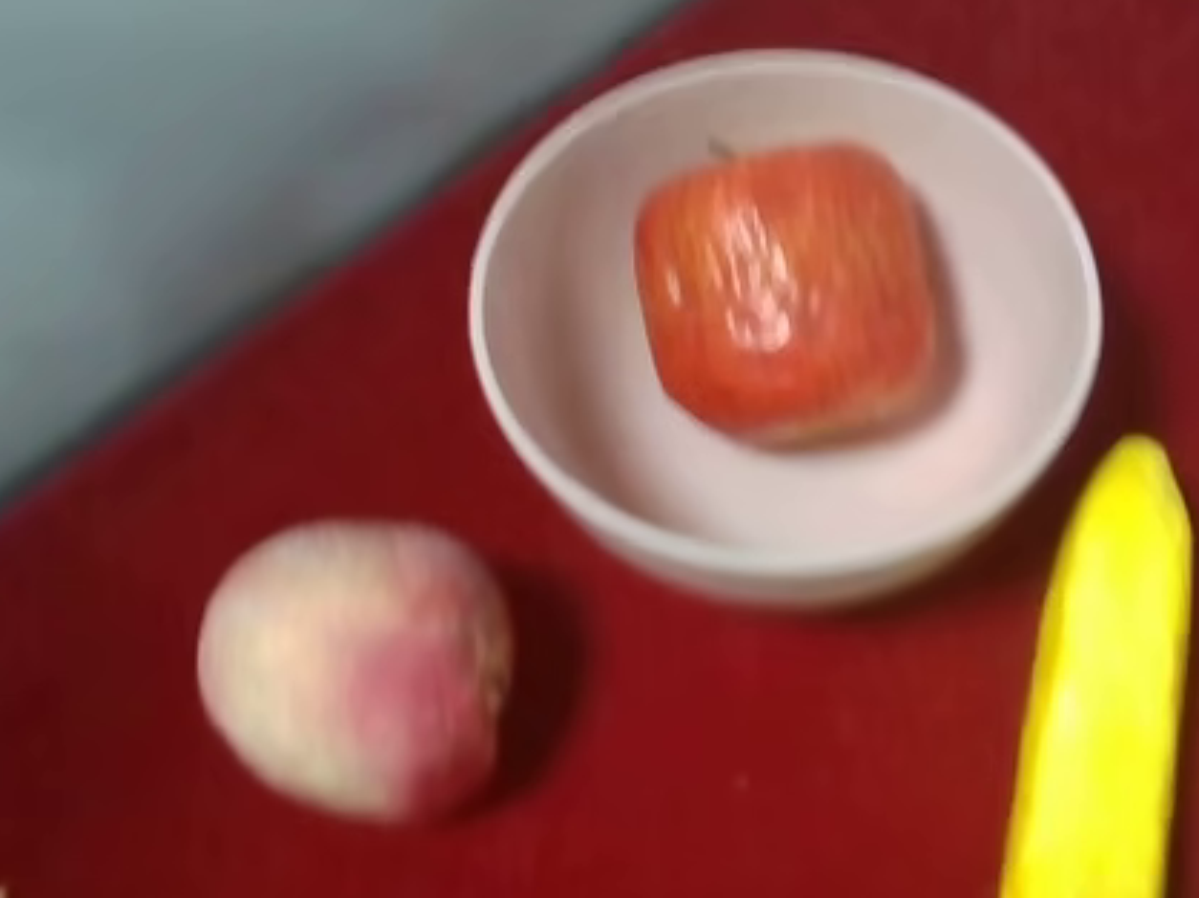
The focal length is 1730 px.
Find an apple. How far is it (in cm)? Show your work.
Position in the image: (784, 279)
Edge pixels: (763, 153), (811, 439)
Size in pixels = √((811 - 763)² + (439 - 153)²) = 290 px
True size ≈ 6.8 cm
Depth = focal length × true size / size in pixels = 1730 × 6.8 / 290 = 40.6 cm
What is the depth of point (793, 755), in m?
0.416
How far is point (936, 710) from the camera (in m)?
0.423
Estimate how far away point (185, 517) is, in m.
0.445
